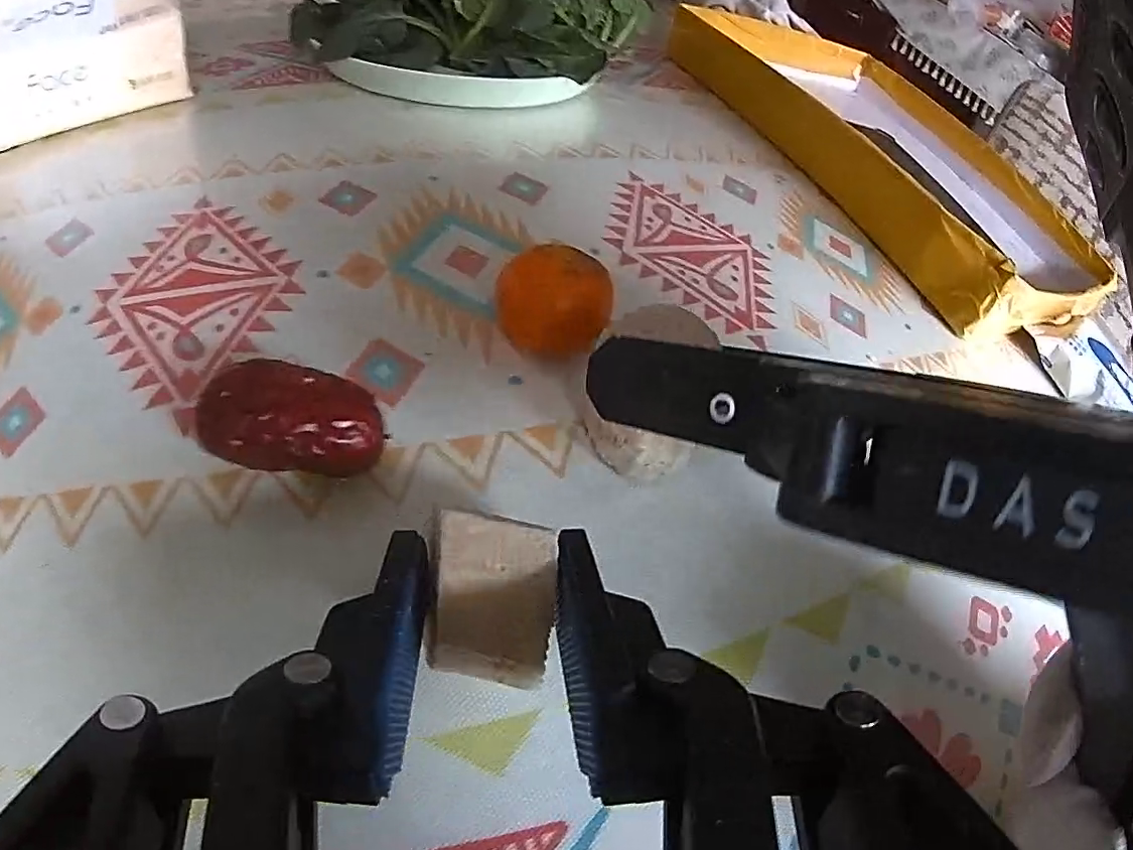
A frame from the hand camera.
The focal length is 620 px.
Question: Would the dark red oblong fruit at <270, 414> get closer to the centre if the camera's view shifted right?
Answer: no

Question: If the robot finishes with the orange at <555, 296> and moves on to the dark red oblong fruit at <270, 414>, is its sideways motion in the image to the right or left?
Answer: left

